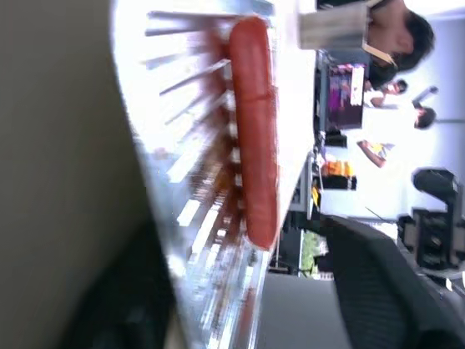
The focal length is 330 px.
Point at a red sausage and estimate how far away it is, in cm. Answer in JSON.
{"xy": [249, 42], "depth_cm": 10.9}
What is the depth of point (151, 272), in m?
0.067
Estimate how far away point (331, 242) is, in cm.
9.2
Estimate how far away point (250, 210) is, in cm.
14.2
